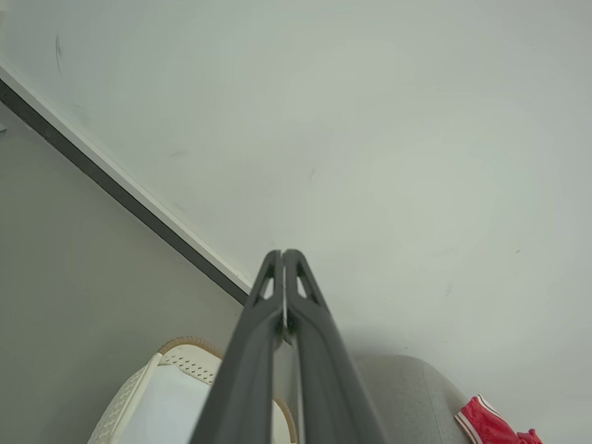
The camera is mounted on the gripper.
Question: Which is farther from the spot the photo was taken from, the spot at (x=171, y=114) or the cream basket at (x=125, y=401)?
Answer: the spot at (x=171, y=114)

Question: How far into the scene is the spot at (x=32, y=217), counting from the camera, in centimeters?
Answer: about 49.1 cm

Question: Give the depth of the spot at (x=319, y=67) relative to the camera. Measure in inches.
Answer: about 19.9 in

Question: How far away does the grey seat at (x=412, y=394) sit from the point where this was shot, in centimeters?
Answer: about 60.1 cm

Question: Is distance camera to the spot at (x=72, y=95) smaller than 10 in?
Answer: no

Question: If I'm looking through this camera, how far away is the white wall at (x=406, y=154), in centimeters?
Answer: about 56.9 cm

